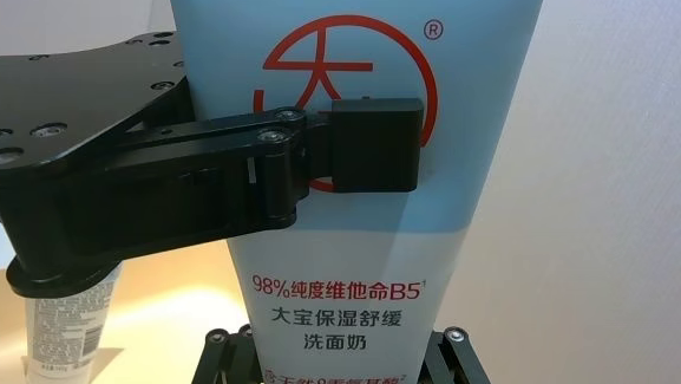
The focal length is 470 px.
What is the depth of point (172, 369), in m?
0.435
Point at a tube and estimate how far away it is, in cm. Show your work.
Position in the image: (65, 325)
Endpoints: (26, 316), (100, 336)
Span in pixels = √((100 - 26)² + (336 - 316)²) = 77 px
True span ≈ 5.5 cm
Depth = focal length × true span / span in pixels = 470 × 5.5 / 77 = 33.6 cm
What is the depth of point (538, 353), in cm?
34.9
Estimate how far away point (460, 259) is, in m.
0.384
